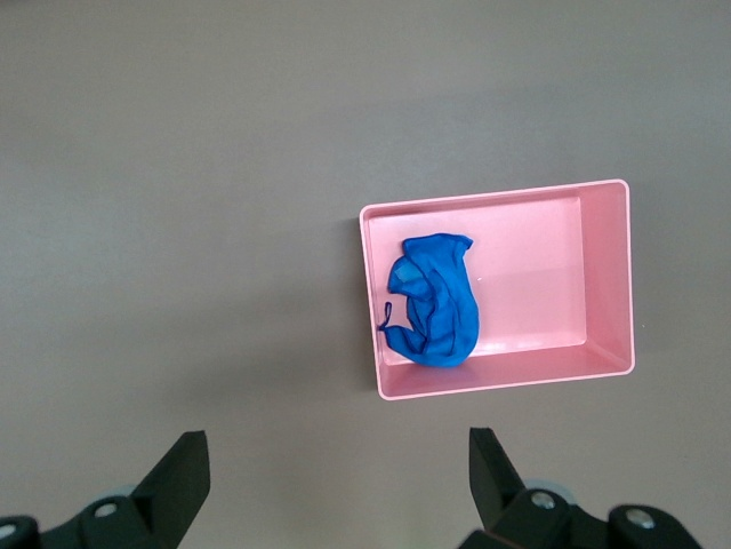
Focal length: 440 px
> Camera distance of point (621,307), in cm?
Around 56.1cm.
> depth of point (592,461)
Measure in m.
Roughly 0.672m from the viewpoint.
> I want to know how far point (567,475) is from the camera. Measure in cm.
Maybe 67.5cm.
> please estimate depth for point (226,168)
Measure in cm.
About 61.4cm from the camera.
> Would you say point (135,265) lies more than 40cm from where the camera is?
yes
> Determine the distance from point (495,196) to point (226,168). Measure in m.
Straight line: 0.364m.
